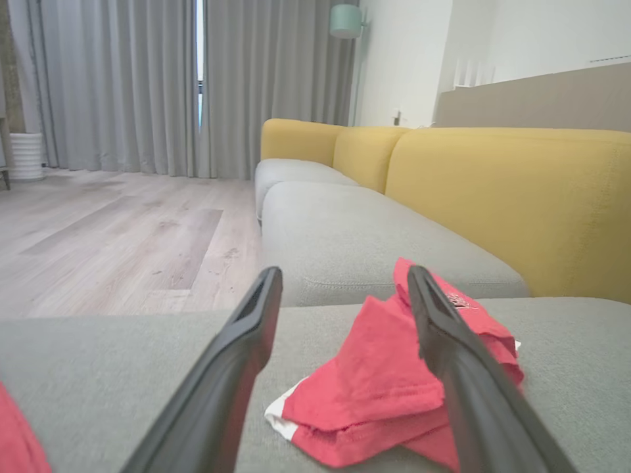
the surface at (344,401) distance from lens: 21.9 centimetres
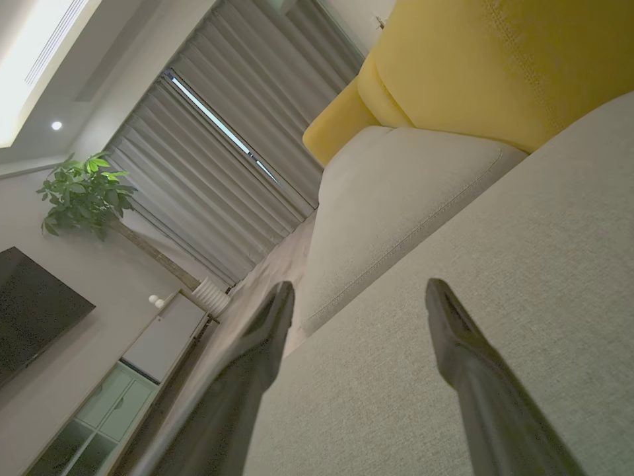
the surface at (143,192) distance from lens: 389.2 centimetres
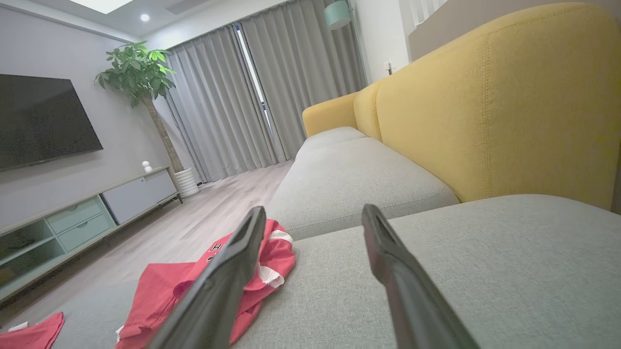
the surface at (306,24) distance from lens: 315.2 centimetres
